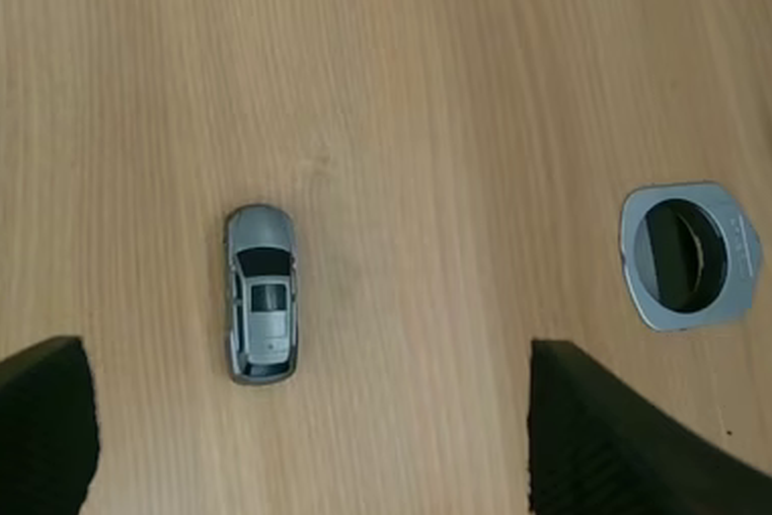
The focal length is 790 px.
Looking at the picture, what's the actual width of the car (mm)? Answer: about 25 millimeters
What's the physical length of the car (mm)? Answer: about 67 millimeters
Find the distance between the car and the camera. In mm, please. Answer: about 301 millimeters
